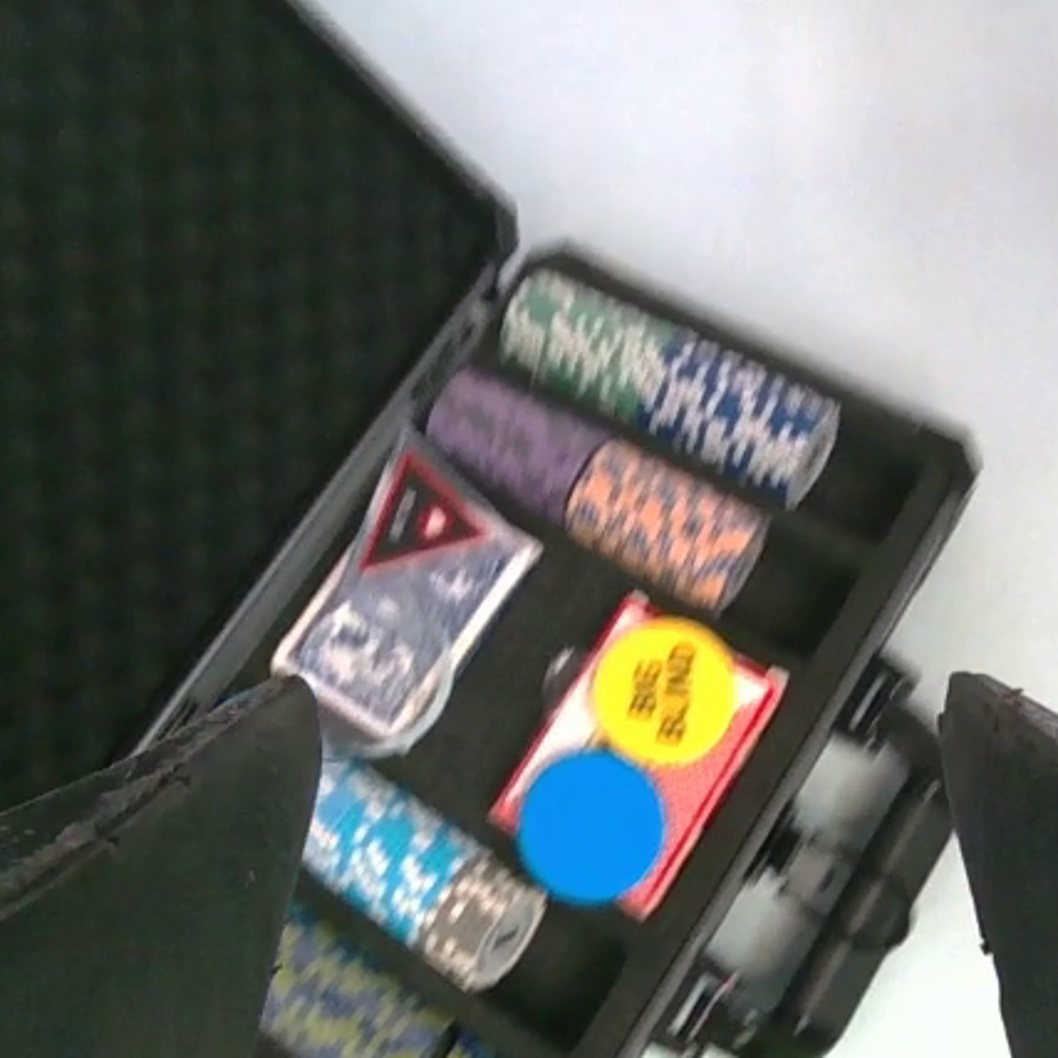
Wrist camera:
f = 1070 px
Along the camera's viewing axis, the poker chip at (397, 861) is 36.1 cm out.
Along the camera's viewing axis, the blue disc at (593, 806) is 36.2 cm out.
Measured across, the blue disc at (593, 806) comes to 5.0 cm.
